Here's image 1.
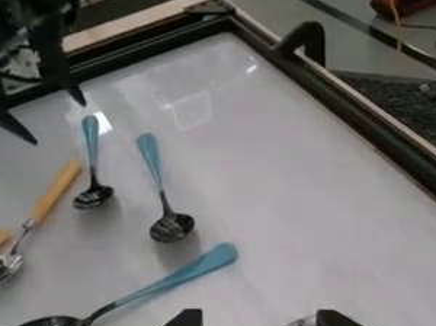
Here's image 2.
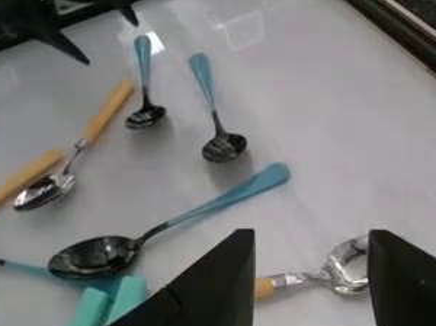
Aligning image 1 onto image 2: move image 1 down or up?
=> up
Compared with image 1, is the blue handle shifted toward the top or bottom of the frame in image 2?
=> top
